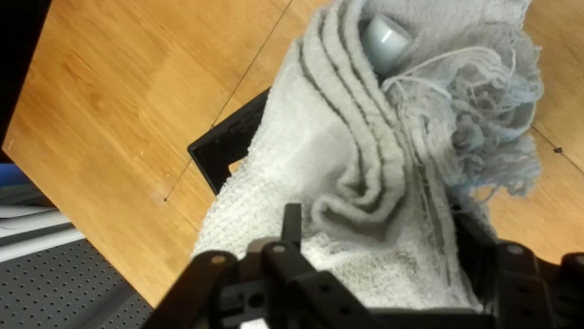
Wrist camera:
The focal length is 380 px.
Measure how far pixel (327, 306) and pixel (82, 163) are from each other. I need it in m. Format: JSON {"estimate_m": 0.477}
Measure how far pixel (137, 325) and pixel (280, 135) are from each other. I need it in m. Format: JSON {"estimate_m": 1.138}
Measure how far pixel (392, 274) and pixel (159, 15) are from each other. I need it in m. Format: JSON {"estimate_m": 0.340}
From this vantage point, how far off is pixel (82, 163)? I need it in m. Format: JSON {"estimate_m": 0.479}
